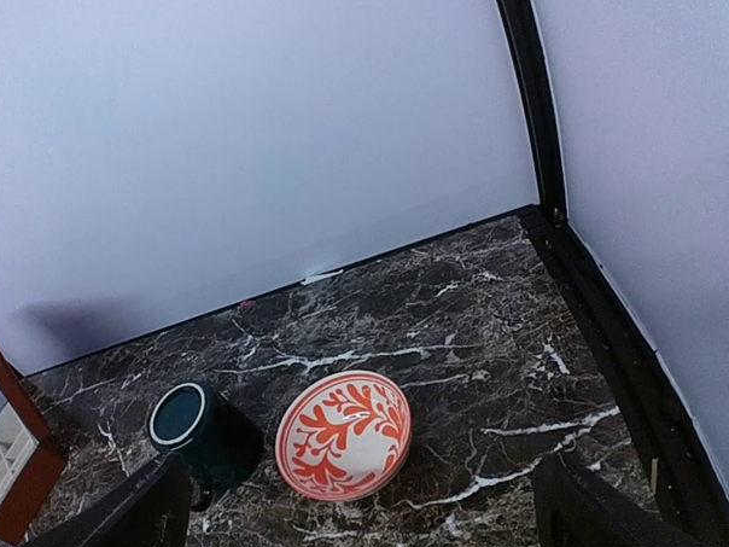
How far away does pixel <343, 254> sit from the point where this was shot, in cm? 58 cm
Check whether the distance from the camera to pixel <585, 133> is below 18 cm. nope
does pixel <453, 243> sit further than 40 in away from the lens nope
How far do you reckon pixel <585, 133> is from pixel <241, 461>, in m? 0.48 m
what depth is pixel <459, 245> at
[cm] 51 cm
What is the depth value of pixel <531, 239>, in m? 0.47 m
